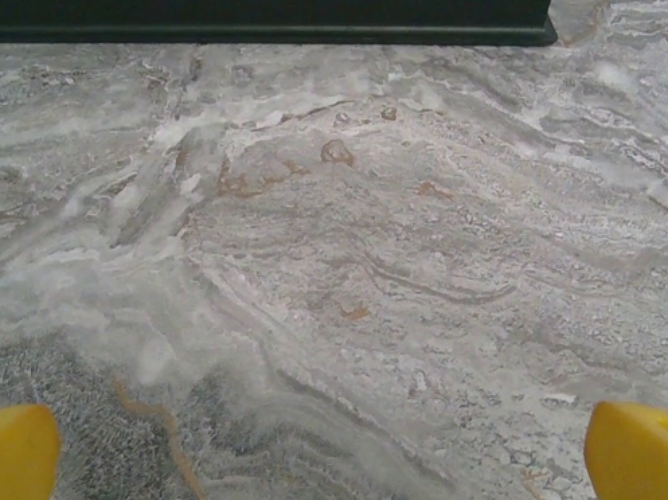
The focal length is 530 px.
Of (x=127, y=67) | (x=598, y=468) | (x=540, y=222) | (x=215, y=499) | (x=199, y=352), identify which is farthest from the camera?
(x=127, y=67)

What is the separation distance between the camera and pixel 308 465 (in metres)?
0.148

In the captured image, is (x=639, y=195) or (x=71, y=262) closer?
(x=71, y=262)

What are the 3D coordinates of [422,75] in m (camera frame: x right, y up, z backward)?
(0.042, 0.083, -0.251)

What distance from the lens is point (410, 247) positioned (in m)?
0.193

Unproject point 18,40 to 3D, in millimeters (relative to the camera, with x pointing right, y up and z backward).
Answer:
(-167, 111, -267)

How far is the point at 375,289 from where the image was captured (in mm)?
182

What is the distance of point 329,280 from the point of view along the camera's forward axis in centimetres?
18.4

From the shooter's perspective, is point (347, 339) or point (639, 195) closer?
point (347, 339)

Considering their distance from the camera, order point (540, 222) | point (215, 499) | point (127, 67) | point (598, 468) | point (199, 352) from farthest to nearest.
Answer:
point (127, 67) > point (540, 222) > point (199, 352) > point (215, 499) > point (598, 468)

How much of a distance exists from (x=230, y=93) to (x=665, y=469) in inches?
8.61

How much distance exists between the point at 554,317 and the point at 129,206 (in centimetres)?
16.0

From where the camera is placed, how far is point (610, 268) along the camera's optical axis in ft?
0.619

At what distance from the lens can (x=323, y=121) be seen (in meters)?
0.232

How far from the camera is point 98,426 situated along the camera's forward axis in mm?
153

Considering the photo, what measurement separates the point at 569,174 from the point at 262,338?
13.9cm

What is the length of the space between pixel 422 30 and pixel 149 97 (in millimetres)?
137

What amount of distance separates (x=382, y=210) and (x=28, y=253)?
133mm

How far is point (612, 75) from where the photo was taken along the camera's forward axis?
0.829 ft

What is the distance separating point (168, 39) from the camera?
0.871ft

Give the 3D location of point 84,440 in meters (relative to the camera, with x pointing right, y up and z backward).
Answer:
(-0.073, -0.055, -0.151)

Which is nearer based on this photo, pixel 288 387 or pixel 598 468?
pixel 598 468

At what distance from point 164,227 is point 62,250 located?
0.038 m
